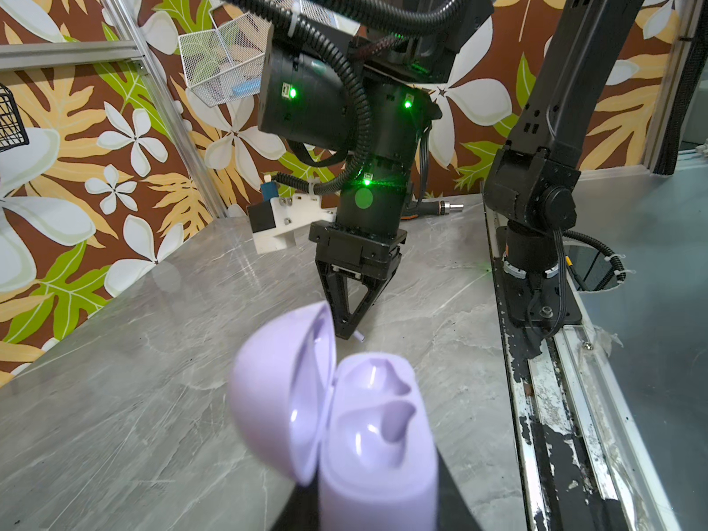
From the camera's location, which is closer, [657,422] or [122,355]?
[657,422]

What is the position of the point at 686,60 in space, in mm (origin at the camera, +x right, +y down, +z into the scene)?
(497, -286, 411)

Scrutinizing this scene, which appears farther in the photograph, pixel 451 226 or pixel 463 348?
pixel 451 226

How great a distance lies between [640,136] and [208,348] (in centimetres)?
79.1

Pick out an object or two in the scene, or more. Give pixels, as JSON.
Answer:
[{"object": "lavender charging case", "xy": [363, 428]}]

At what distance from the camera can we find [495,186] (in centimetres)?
32.8

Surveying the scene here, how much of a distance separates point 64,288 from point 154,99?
45.0cm

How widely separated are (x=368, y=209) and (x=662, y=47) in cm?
58.2

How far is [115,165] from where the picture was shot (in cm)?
66.9

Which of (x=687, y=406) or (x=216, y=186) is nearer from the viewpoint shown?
(x=687, y=406)

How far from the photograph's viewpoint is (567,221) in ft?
1.01

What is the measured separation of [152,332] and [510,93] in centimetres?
72.9

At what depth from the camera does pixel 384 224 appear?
0.24 metres

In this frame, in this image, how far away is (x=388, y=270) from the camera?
9.07 inches

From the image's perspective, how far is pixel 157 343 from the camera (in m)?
0.47

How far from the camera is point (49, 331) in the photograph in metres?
0.57

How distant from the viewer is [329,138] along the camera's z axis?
209 millimetres

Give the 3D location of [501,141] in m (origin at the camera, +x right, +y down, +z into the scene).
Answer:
(0.298, -0.233, 0.581)
